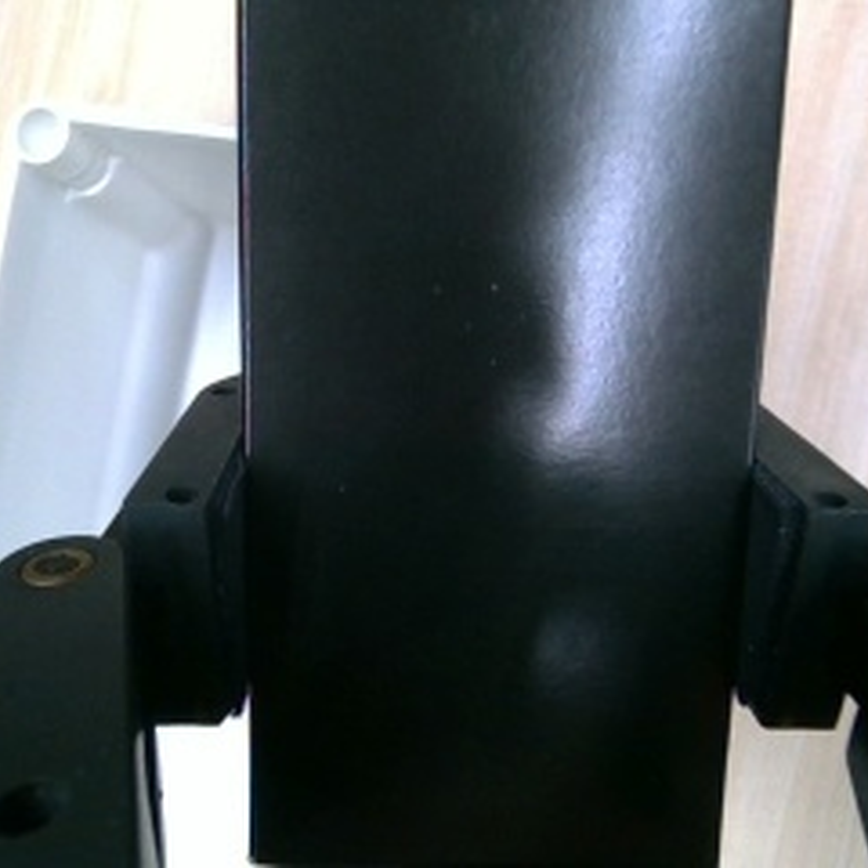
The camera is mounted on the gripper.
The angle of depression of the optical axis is 84 deg.
